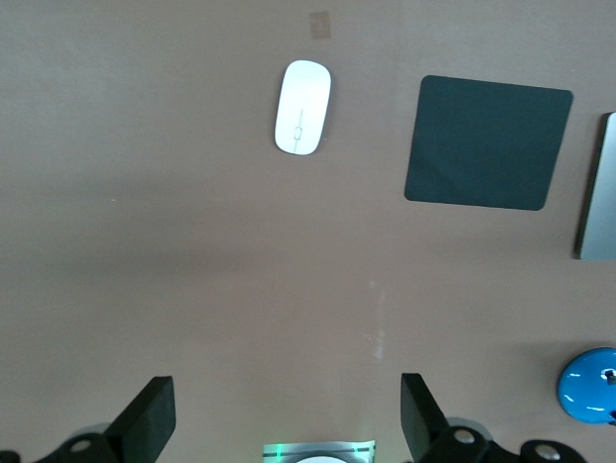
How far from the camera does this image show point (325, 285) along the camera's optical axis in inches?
22.19

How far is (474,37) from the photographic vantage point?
18.70 inches

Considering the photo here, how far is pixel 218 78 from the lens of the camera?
1.569 ft

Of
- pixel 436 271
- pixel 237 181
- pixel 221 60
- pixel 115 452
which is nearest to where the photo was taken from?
pixel 115 452

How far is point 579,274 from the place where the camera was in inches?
22.66

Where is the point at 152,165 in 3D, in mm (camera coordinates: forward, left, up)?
(505, 203, 86)

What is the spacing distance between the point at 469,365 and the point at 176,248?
19.41 inches

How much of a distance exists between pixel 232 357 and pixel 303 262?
191mm

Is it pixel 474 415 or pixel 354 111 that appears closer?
pixel 354 111

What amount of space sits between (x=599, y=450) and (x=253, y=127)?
821 millimetres

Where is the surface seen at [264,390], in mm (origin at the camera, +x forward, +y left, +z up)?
(612, 70, -255)

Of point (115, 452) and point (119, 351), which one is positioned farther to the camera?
point (119, 351)

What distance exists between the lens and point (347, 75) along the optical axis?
1.586 feet

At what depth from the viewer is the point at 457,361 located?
2.006 feet

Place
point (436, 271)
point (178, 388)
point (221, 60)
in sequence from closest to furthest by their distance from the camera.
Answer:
point (221, 60), point (436, 271), point (178, 388)

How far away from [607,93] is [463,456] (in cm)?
59.2

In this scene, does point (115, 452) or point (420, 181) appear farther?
point (420, 181)

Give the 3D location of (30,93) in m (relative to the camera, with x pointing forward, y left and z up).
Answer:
(0.474, 0.341, 0.169)

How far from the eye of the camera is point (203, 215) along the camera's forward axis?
52.6 cm

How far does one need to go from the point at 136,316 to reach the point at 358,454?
0.441m

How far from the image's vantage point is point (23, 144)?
1.609ft

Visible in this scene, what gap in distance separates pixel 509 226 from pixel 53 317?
0.678 meters

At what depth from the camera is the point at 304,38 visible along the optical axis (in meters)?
0.469
